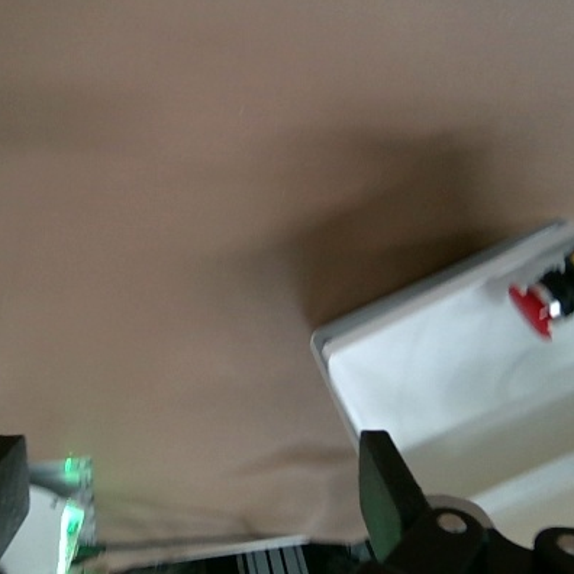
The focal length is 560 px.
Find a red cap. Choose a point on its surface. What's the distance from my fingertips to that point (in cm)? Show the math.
Where the fingertips would meet: at (196, 444), depth ≈ 16.4 cm
Red cap: at (528, 302), depth ≈ 36.2 cm
Forward = object depth - fingertip depth = 36.2 - 16.4 = 19.8 cm
Right of the fingertips ≈ 20.2 cm
Down from the fingertips ≈ -1.7 cm
Total distance = √(forward² + right² + down²) = √(19.8² + 20.2² + (-1.7)²) = 28.3 cm
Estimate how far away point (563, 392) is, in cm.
44.1
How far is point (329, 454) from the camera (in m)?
0.722
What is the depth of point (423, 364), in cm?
43.2
